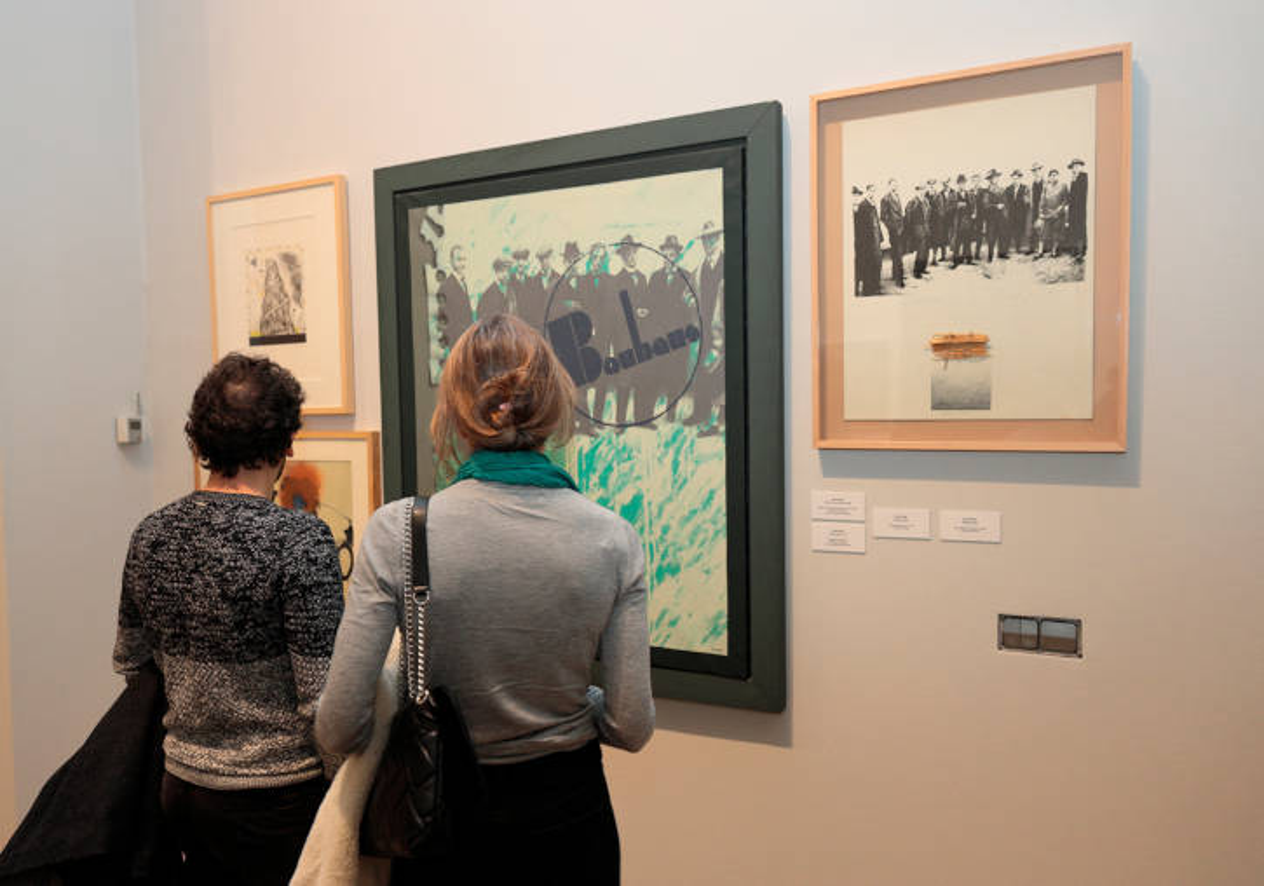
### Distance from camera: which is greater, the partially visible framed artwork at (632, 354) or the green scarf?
The partially visible framed artwork.

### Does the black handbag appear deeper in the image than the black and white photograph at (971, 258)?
No.

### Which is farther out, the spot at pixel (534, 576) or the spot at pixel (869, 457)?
The spot at pixel (869, 457).

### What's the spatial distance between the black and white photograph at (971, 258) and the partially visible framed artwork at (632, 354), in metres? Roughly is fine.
0.8 meters.

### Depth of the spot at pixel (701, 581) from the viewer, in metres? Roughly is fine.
2.4 meters.

